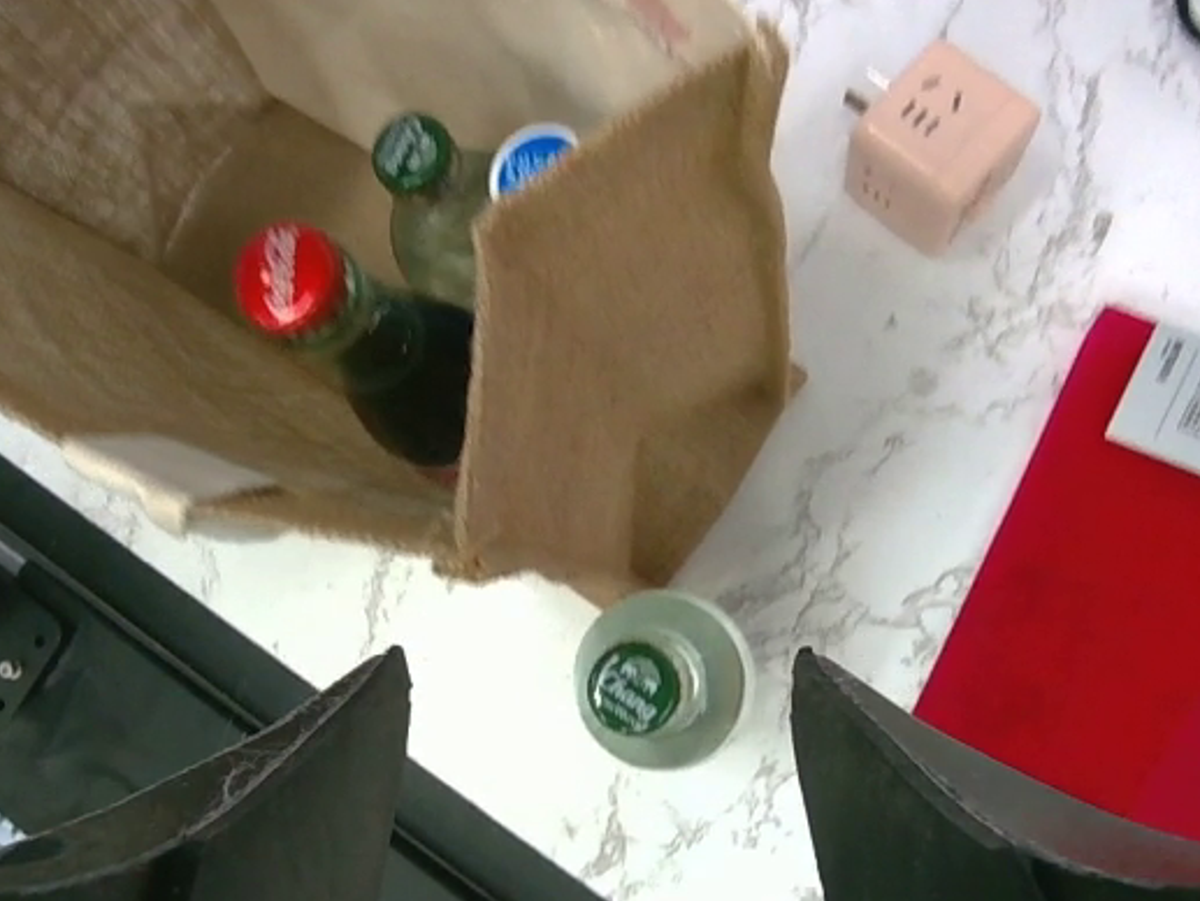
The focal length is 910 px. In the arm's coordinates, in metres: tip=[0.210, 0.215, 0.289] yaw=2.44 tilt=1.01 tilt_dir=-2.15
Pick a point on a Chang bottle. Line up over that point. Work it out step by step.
Chang bottle: at (667, 672)
Going straight down, the gripper lands at: (681, 669)
Gap right in the picture ≈ -0.004 m
Gap up in the picture ≈ -0.001 m
Picture right, in the arm's axes = (cos(yaw), sin(yaw)) = (cos(2.44), sin(2.44)) = (-0.764, 0.645)
Picture up, in the arm's axes = (-sin(yaw), cos(yaw)) = (-0.645, -0.764)
Move = gap right × picture right + gap up × picture up = -0.004 × (-0.764, 0.645) + (-0.001) × (-0.645, -0.764) = (0.004, -0.002) m
Goal = tip + move = (0.210, 0.215) + (0.004, -0.002) = (0.214, 0.213) m
Length of the move = √(0.004² + (-0.002)²) = 0.004 m
Lined up already (within 0.02 m)? 0.004 < 0.02, so yes
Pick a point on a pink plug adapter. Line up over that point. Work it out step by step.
Pink plug adapter: at (941, 142)
Going straight down, the gripper lands at: (681, 669)
Gap right in the picture ≈ 0.099 m
Gap up in the picture ≈ 0.212 m
Picture right, in the arm's axes = (cos(yaw), sin(yaw)) = (cos(2.44), sin(2.44)) = (-0.764, 0.645)
Picture up, in the arm's axes = (-sin(yaw), cos(yaw)) = (-0.645, -0.764)
Move = gap right × picture right + gap up × picture up = 0.099 × (-0.764, 0.645) + 0.212 × (-0.645, -0.764) = (-0.212, -0.098) m
Goal = tip + move = (0.210, 0.215) + (-0.212, -0.098) = (-0.002, 0.117) m
Length of the move = √((-0.212)² + (-0.098)²) = 0.234 m
Lined up already (within 0.02 m)? 0.234 ≥ 0.02, so no
